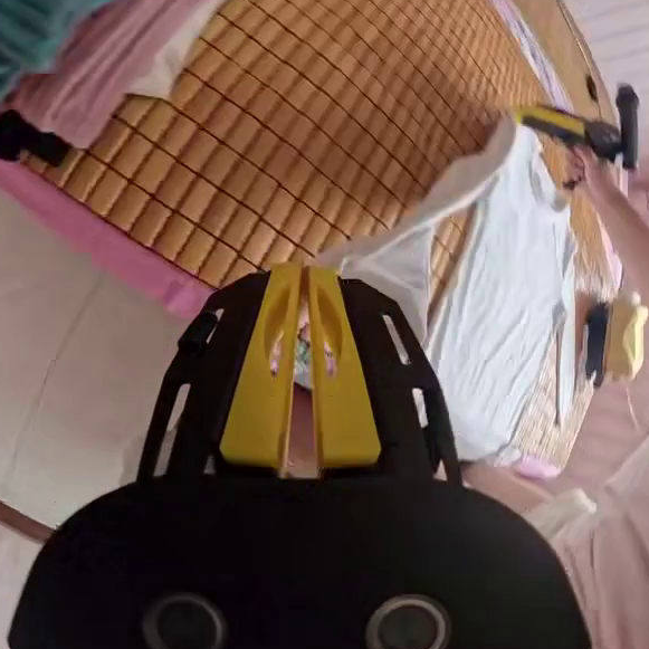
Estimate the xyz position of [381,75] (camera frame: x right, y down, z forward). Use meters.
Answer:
(0.078, -0.313, 0.316)

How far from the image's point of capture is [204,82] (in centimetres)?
22.6

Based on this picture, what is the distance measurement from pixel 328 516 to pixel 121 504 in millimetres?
39

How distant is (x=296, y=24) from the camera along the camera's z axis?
0.812 feet

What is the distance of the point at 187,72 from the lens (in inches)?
8.45

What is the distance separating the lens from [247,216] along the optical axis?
28.3 cm

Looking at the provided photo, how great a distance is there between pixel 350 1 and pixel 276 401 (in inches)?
18.80

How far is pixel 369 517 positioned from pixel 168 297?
0.28 meters

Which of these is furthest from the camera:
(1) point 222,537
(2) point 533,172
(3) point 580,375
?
(3) point 580,375

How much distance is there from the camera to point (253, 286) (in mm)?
104

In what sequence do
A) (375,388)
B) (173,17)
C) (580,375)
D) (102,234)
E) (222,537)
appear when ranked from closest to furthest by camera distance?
(222,537), (375,388), (173,17), (102,234), (580,375)

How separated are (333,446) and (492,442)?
0.75 m

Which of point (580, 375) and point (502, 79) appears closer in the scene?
point (502, 79)

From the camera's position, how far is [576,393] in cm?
101.2

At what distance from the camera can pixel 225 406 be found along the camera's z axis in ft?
0.24

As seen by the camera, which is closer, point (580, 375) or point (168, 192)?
point (168, 192)

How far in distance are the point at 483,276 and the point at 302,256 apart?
1.095 ft

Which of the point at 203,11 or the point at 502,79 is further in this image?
the point at 502,79

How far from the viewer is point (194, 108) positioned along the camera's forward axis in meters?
0.23

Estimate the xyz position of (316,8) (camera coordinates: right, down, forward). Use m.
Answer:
(-0.005, -0.374, 0.251)

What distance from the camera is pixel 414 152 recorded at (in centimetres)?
36.8

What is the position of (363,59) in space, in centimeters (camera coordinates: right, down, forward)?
(5.4, -32.4, 29.9)

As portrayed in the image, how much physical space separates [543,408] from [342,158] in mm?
924
